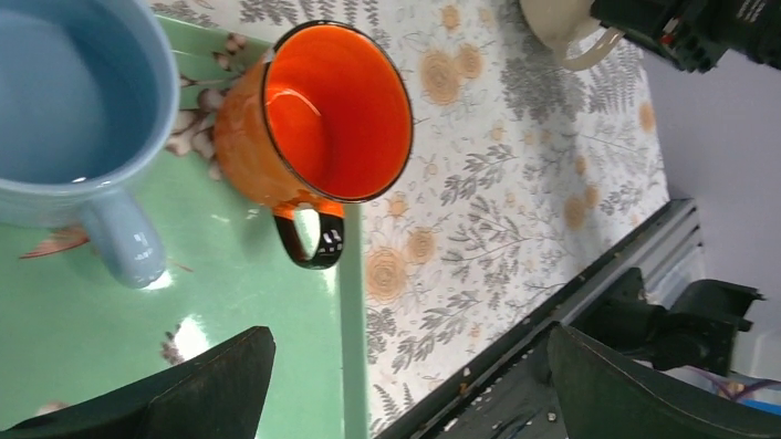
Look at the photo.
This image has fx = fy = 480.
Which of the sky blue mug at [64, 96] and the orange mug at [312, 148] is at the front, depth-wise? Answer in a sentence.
In the comparison between the sky blue mug at [64, 96] and the orange mug at [312, 148], the closer to the camera is the sky blue mug.
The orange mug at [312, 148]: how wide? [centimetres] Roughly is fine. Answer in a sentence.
The real width of the orange mug at [312, 148] is roughly 11 centimetres.
